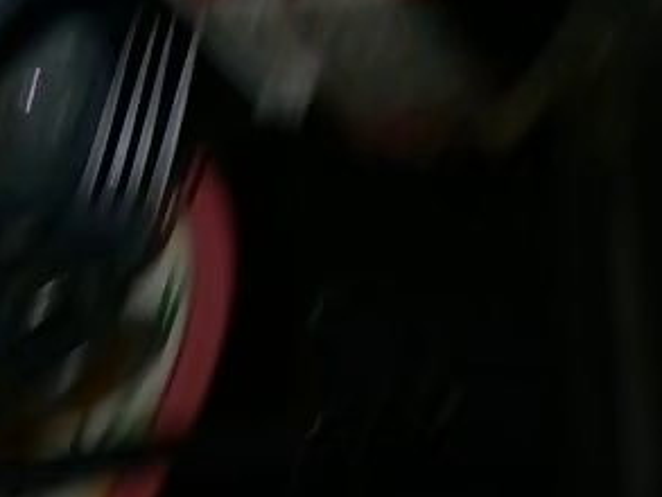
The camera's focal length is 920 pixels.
Q: Measure the straight-line distance from the surface at (258, 75) to the surface at (622, 236).
A: 0.115m
Q: At what distance from the camera does the surface at (120, 344) appear?
A: 0.214m
Q: Is the distance from the camera to the surface at (439, 132) smaller than the distance from the camera to the surface at (622, 236)? Answer yes or no.
A: Yes
Q: What's the depth to the surface at (91, 373)?
A: 0.209m
Q: Is it the surface at (44, 157) or the surface at (430, 1) that's closer to the camera?
A: The surface at (430, 1)
